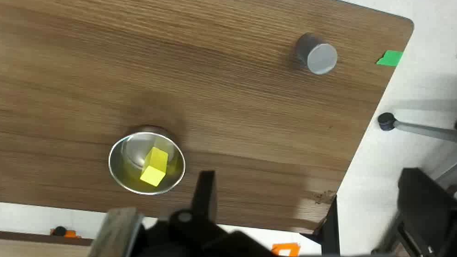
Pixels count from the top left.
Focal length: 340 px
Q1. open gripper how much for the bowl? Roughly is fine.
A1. 12 centimetres

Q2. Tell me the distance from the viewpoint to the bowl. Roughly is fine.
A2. 56 centimetres

